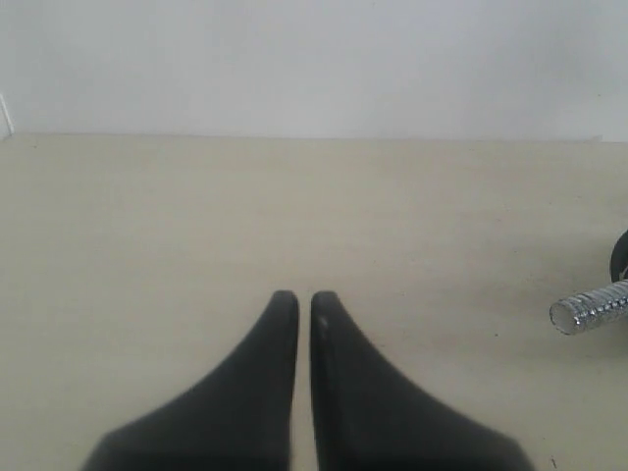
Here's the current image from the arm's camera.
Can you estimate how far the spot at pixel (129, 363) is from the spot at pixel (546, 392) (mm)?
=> 285
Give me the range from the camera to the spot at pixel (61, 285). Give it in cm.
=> 41.6
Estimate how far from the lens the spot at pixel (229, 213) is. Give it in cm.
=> 51.2
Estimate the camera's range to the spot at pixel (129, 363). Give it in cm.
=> 34.4
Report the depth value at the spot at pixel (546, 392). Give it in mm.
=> 323
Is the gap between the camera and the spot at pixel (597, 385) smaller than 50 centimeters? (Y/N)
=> Y
